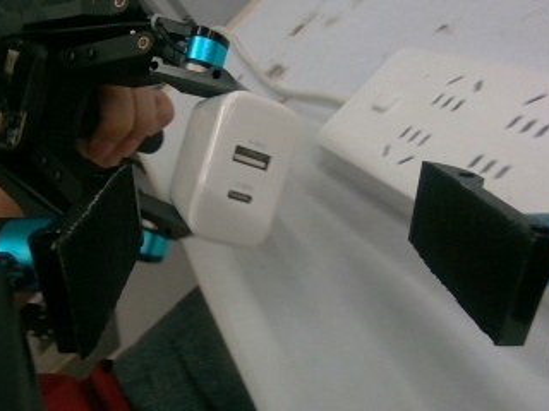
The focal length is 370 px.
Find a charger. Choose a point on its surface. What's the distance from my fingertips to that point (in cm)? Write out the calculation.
Where the fingertips would meet: at (275, 226), depth ~ 11.2 cm
Charger: at (242, 129), depth ~ 13.1 cm
Forward = object depth - fingertip depth = 13.1 - 11.2 = 1.9 cm
Right of the fingertips ~ -1.0 cm
Down from the fingertips ~ -3.3 cm
Straight-line distance = sqrt(forward**2 + right**2 + down**2) = sqrt(1.9**2 + (-1.0)**2 + (-3.3)**2) = 3.9 cm
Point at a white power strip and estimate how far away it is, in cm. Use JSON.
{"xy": [508, 122], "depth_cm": 17.1}
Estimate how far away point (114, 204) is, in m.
0.094
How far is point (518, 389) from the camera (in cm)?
14.2
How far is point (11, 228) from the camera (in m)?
0.082
